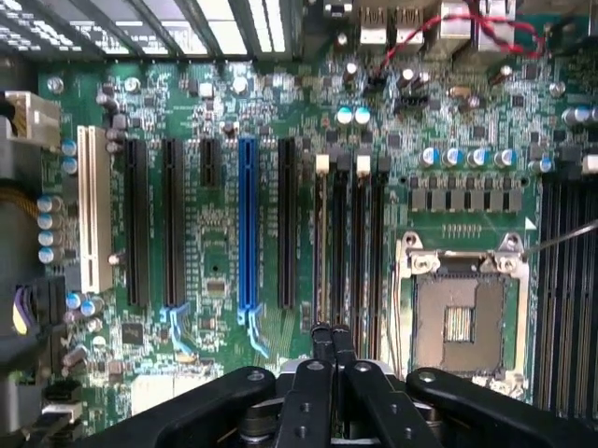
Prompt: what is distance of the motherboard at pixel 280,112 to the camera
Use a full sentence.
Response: In camera coordinates, the motherboard at pixel 280,112 has a depth of 7.8 in.

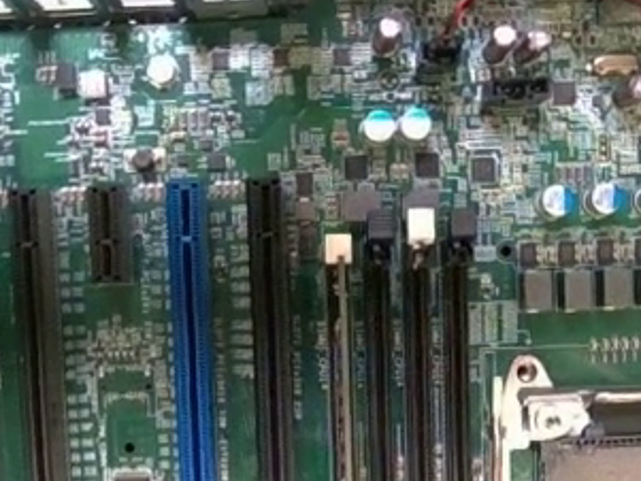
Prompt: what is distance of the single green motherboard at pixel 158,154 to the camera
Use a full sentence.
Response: In camera coordinates, the single green motherboard at pixel 158,154 has a depth of 8.8 in.

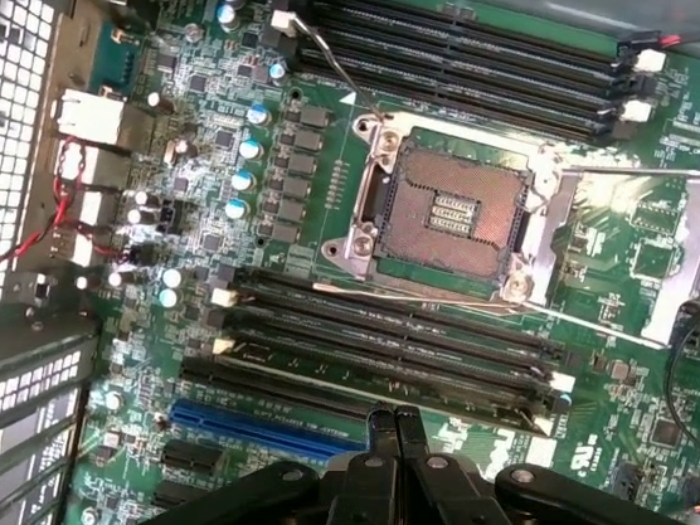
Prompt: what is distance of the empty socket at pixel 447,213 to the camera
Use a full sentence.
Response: In camera coordinates, the empty socket at pixel 447,213 has a depth of 8.6 in.

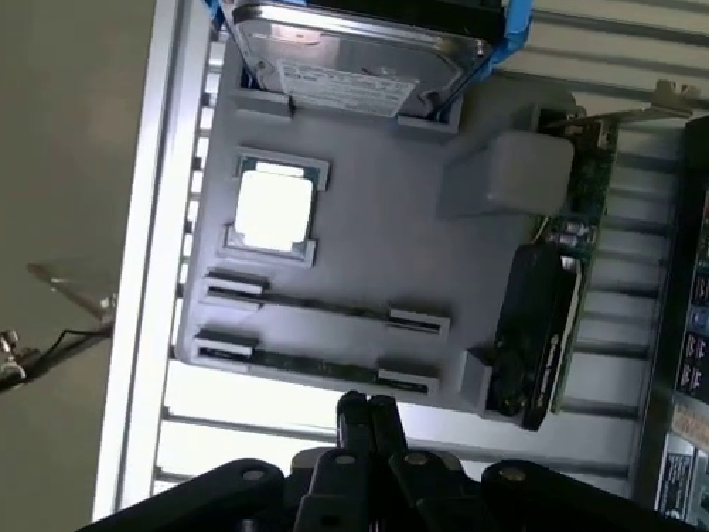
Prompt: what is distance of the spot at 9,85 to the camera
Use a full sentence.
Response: In camera coordinates, the spot at 9,85 has a depth of 45.3 in.

